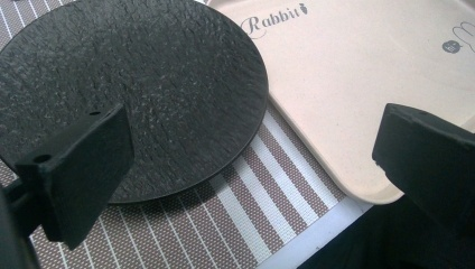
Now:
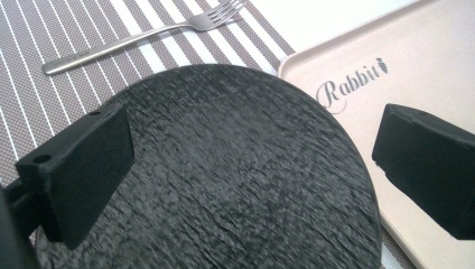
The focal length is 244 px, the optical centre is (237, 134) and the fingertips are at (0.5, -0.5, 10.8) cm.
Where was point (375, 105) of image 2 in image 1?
[292, 36]
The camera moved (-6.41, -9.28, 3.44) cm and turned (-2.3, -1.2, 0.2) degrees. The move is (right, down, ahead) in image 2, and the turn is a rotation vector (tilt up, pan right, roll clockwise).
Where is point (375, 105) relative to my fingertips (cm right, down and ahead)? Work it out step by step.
In image 1: (292, 36)
Lens distortion: small
Corrected for the turn = (292, 36) rotated by (2.3, 1.2, -0.2) degrees = (298, 24)
Disparity in y = 24 − 105 = -81 px
Pixels from centre = 24 − 134 = -110 px
Depth = (focal length × move down − pixels from centre × move ahead) / disparity = (244 × (-9.28) − (-110) × 3.44) / (-81) = (-2264.32 − (-378.4)) / (-81) = -1885.92 / (-81) = 23.3 cm
Right of the camera ≈ 13.4 cm
Down from the camera ≈ -2.8 cm
Offset = (right, down, depth) − fingertips = (13.4, -2.8, 23.3) − (0.5, -0.5, 10.8) = (12.9, -2.3, 12.5) cm
Would closing now pinch that exact spot? no
